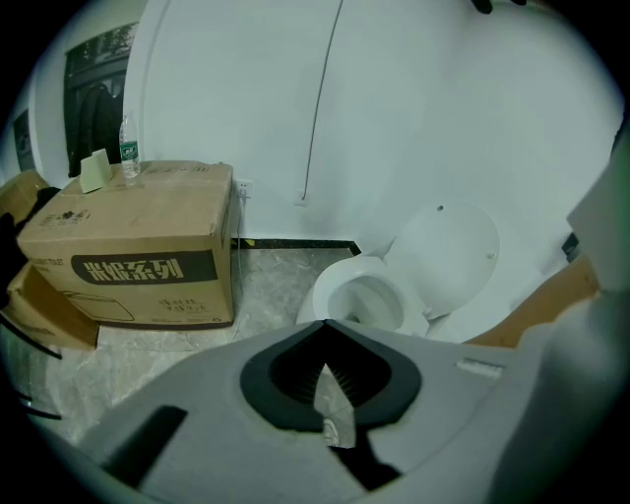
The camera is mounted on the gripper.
1. which of the point at (x=407, y=249) and the point at (x=251, y=216) does the camera see from farther away
point at (x=251, y=216)
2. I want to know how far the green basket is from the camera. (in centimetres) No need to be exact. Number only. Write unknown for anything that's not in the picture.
unknown
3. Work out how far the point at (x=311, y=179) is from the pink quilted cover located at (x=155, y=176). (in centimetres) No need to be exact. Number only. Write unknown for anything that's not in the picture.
unknown
4. Compute the norm of the vector from the point at (x=381, y=301) to the point at (x=412, y=320). (in centimetres) No need to be exact. Number only.
14
5. What's the distance from my viewpoint to the bowl, in centimetres? No need to be exact. Number only. Write unknown for anything that's not in the picture.
59
